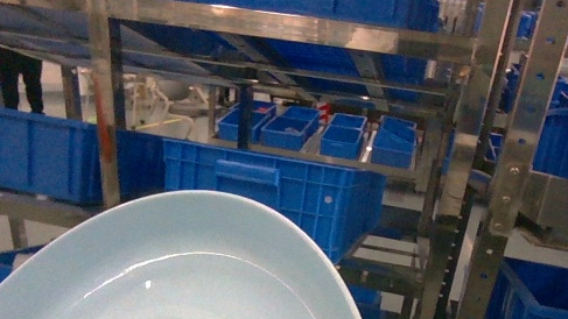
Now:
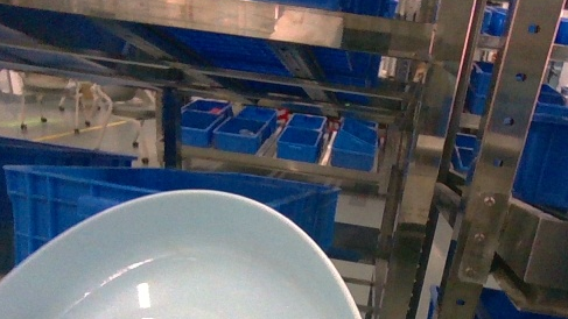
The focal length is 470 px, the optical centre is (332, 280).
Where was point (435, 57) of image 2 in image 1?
[476, 61]
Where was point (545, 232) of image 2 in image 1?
[554, 188]
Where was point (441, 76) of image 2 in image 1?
[480, 77]
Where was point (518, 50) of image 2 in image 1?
[538, 56]
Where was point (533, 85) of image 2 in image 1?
[550, 82]
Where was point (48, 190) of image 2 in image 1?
[191, 156]
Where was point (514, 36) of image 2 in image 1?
[536, 46]
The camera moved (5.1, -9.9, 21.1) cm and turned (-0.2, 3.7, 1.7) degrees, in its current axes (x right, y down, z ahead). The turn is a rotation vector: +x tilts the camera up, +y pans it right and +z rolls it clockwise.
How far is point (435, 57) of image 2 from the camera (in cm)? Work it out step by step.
Same point in image 1: (476, 61)
Lens distortion: small
With the camera's turn undone = (476, 61) rotated by (0.2, -3.7, -1.7) degrees = (437, 59)
Shift in x = 437 - 435 = 2 px, too small to triangulate
Estimated depth ≈ 53.6 cm
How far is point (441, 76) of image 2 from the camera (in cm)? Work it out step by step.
Same point in image 1: (480, 77)
Lens distortion: small
With the camera's turn undone = (480, 77) rotated by (0.2, -3.7, -1.7) degrees = (441, 75)
Shift in y = 75 - 76 = -1 px, too small to triangulate
Estimated depth ≈ 54.4 cm
